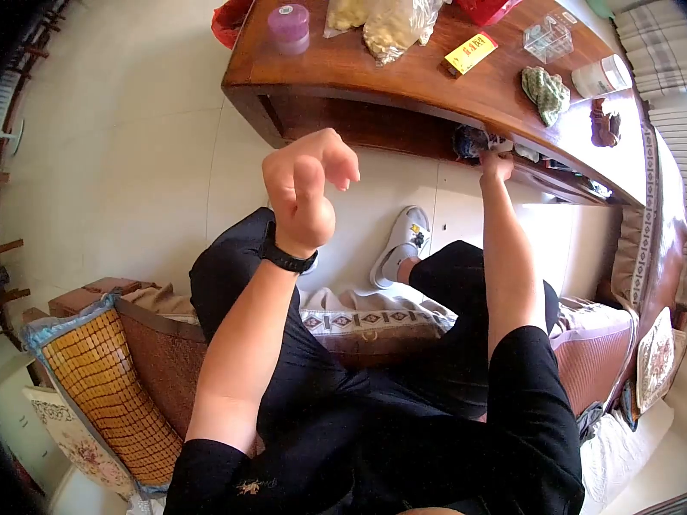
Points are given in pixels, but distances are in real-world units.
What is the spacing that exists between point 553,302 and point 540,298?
17.5 cm

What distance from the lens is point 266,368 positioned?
306mm

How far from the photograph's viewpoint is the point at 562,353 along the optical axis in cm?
59.1

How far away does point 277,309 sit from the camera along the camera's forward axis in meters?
0.277

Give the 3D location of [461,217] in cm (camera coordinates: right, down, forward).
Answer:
(41.5, -14.1, 85.8)

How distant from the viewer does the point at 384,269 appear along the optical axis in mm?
836

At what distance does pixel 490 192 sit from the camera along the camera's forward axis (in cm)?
45.2

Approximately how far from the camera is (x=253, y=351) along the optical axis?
278 mm

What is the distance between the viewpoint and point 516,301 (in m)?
0.297

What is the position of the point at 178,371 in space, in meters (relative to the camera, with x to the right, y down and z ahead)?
(-0.370, 0.248, 0.464)

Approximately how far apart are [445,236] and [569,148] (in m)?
0.537

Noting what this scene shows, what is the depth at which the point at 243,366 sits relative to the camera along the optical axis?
10.98 inches

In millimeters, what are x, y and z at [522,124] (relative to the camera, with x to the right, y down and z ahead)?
(353, -270, 388)

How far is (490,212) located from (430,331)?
1.056ft

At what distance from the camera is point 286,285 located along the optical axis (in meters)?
0.265

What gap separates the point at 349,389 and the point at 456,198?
722 millimetres
